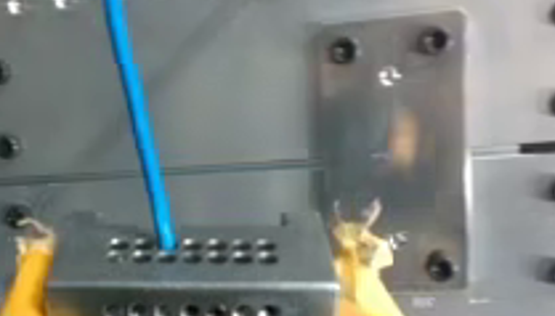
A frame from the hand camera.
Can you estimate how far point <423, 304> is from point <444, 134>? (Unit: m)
That's roughly 0.066 metres.
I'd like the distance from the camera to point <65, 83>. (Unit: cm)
Around 31.6 centimetres.
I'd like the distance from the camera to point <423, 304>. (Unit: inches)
Point <423, 304> sits about 12.1 inches away.
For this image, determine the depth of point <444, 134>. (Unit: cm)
About 29.3 centimetres from the camera.
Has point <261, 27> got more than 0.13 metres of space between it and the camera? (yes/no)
yes
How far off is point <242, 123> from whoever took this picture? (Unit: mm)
308 millimetres.
